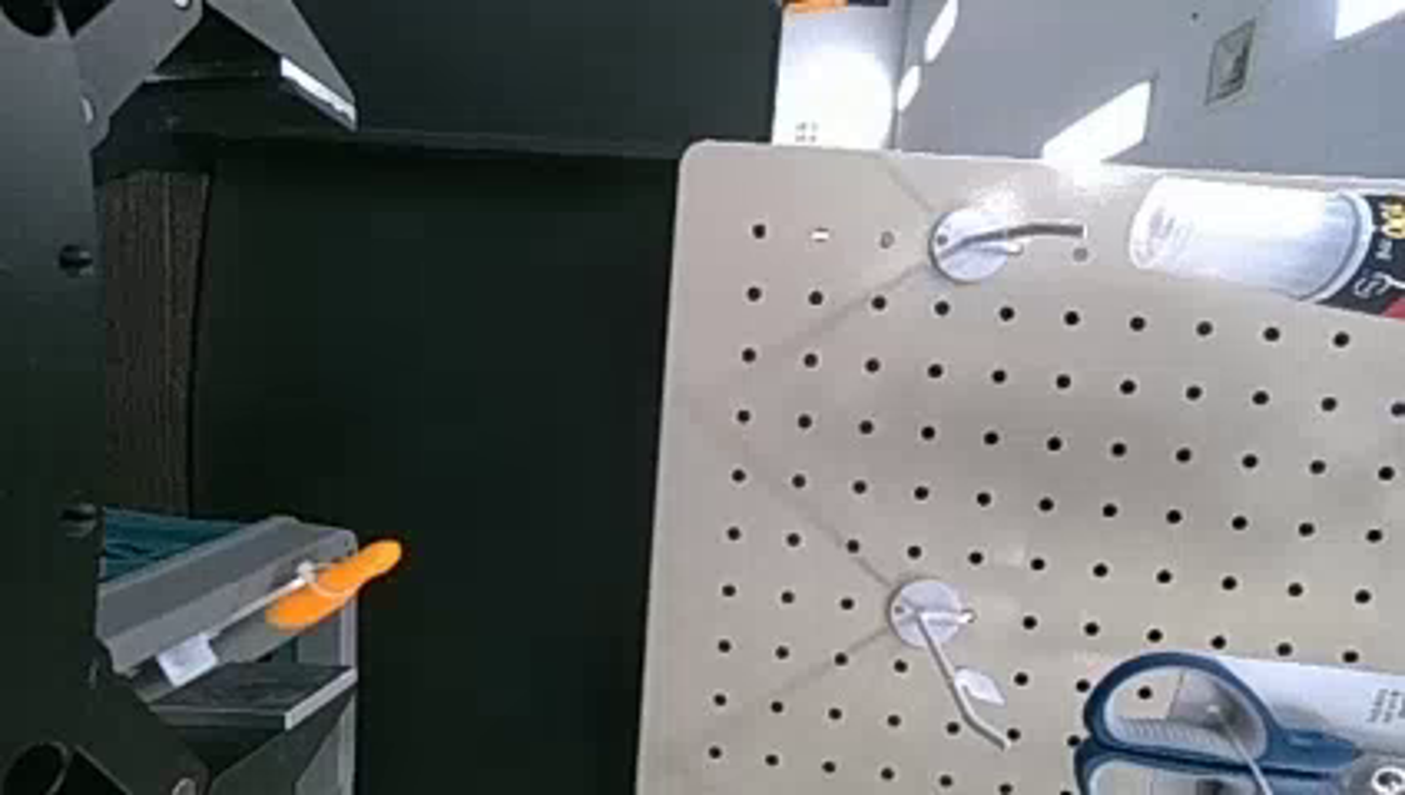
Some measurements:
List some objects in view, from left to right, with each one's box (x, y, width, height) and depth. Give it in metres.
1. orange handled tool: [265, 540, 136, 93], 0.233 m
2. white pegboard: [640, 146, 765, 649], 0.330 m
3. metal pegboard hook: [891, 580, 120, 172], 0.343 m
4. metal pegboard hook: [931, 209, 156, 73], 0.323 m

